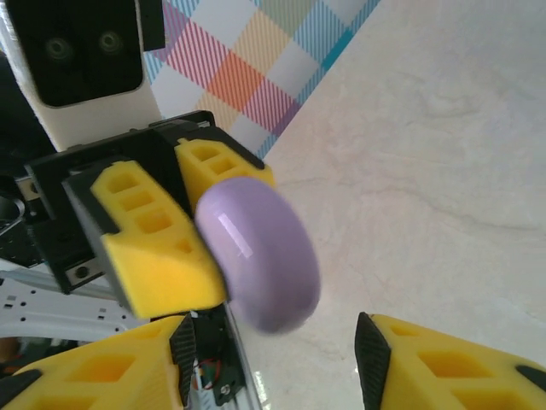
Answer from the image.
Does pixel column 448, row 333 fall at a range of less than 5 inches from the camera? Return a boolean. False
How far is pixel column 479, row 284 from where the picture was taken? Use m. I'd estimate 0.319 meters.
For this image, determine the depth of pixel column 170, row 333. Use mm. About 77 millimeters.
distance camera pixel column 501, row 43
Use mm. The depth is 395 millimeters.
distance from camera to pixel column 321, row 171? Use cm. The depth is 55.2 centimeters.
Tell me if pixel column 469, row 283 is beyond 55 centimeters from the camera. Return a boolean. False
